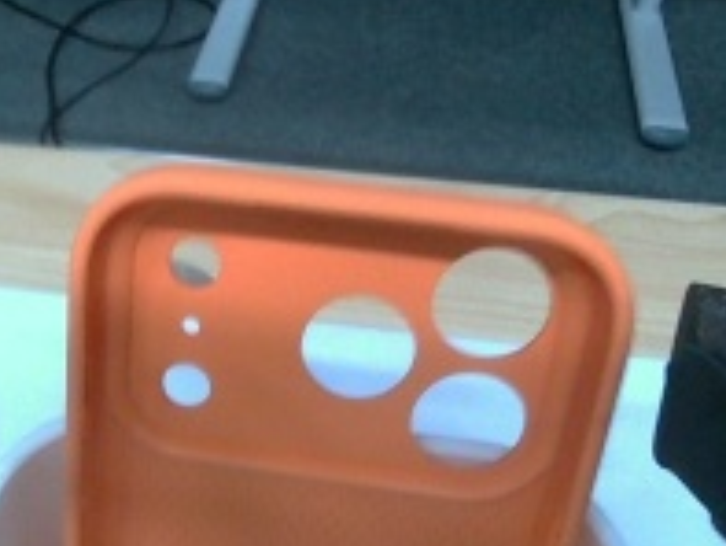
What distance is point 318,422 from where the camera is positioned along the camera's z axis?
12.5cm

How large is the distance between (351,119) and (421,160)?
145 mm

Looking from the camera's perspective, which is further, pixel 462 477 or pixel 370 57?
pixel 370 57

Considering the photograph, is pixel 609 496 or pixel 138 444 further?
pixel 609 496

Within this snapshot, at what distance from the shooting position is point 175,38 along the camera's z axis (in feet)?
4.796

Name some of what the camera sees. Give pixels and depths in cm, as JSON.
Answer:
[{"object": "orange case", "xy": [348, 448], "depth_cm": 12.6}]

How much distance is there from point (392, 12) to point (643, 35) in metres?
0.446

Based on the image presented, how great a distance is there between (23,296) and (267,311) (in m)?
0.174

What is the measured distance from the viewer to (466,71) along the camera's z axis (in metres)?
1.457

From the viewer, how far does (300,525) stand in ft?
0.423

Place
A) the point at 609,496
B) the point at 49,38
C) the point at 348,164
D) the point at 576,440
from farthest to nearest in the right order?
the point at 49,38 > the point at 348,164 > the point at 609,496 > the point at 576,440

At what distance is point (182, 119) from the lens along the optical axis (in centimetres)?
131.5

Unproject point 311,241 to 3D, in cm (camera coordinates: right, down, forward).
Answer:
(-0.8, -0.4, 11.6)

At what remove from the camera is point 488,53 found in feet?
4.923

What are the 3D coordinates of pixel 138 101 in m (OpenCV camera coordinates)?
(-0.386, -0.294, 1.334)

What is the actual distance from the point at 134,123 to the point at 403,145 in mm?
445

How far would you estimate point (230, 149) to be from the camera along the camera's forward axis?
1.276m

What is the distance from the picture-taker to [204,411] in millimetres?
124
